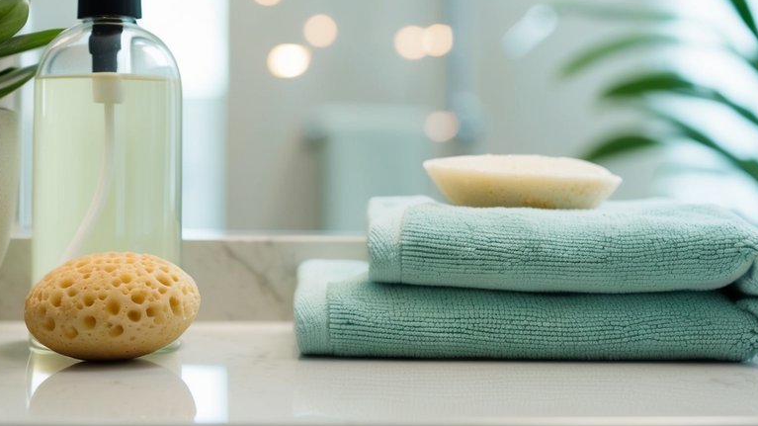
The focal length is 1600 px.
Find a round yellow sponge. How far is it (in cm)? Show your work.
Location: (112, 305)
Edge pixels: (25, 315), (199, 296)
Apparent size = √((199 − 25)² + (315 − 296)²) = 175 px
Physical size ≈ 7.6 cm
Depth = focal length × physical size / apparent size = 1600 × 7.6 / 175 = 69.5 cm
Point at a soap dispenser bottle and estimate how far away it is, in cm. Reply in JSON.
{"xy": [108, 124], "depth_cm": 76.9}
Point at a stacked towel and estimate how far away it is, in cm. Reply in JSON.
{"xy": [550, 284], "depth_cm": 72.0}
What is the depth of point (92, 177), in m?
0.77
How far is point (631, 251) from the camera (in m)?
0.71
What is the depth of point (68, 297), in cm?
68.6
